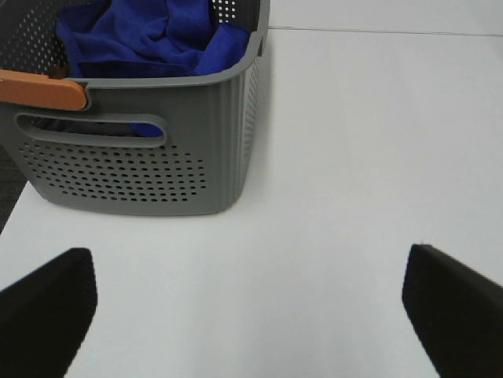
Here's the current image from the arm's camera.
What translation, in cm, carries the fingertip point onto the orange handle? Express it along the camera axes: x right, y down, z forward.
[-15.9, -9.0, 15.5]

